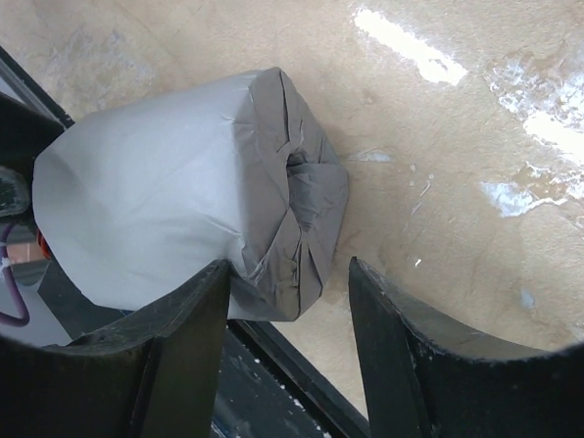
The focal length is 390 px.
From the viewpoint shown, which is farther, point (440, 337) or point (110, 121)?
point (110, 121)

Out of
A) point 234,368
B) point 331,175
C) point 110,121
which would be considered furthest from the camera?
point 234,368

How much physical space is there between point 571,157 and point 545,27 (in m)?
0.058

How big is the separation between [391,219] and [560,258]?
0.077 meters

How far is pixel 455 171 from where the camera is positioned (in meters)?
0.187

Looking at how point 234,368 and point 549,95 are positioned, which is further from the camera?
point 234,368

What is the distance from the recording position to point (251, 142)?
0.135 m

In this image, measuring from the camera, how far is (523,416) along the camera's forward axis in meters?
0.043

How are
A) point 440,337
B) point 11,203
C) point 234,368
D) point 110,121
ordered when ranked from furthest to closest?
point 234,368 > point 110,121 > point 11,203 > point 440,337

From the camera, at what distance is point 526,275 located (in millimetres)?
176

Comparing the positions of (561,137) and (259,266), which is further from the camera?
(561,137)

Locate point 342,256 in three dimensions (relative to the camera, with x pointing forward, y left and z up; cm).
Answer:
(21.7, -2.8, -2.1)

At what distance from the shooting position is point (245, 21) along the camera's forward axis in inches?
9.32

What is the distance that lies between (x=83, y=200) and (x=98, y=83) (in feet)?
0.607

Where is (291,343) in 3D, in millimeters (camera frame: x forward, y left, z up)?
(237, 0, -77)

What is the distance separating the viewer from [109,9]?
0.291 meters

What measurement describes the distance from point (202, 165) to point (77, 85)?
248 millimetres

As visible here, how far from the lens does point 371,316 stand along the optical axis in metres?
0.108

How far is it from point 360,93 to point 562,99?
92 mm

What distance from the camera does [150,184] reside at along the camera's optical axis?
0.471 ft

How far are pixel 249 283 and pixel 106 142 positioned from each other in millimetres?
83

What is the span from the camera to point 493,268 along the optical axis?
18.2 centimetres

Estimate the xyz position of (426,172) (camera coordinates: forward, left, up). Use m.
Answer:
(0.193, -0.068, 0.023)
